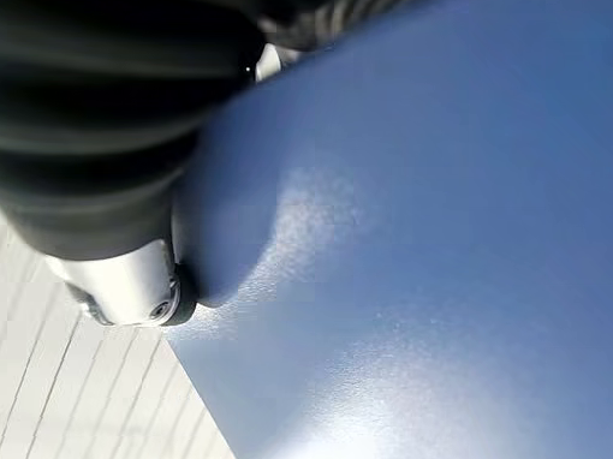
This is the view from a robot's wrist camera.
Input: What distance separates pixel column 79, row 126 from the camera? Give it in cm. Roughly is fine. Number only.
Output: 6
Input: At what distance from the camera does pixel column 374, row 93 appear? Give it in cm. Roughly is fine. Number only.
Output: 8
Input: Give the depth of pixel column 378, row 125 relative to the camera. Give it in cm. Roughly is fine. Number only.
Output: 9
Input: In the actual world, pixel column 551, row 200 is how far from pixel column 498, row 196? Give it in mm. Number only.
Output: 10
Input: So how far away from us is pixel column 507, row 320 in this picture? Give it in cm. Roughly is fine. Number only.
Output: 10
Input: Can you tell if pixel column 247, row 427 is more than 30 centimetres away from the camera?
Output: No.
